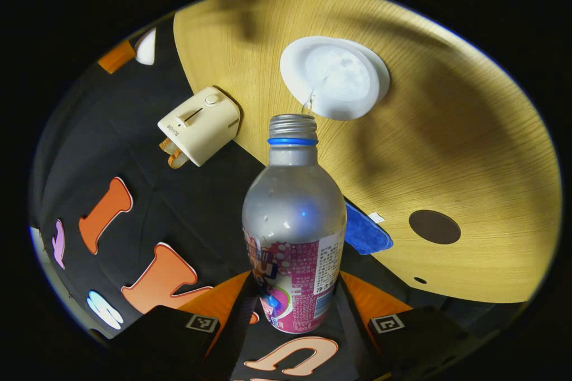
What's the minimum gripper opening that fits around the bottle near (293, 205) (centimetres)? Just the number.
5.6
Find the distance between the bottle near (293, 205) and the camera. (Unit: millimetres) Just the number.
82
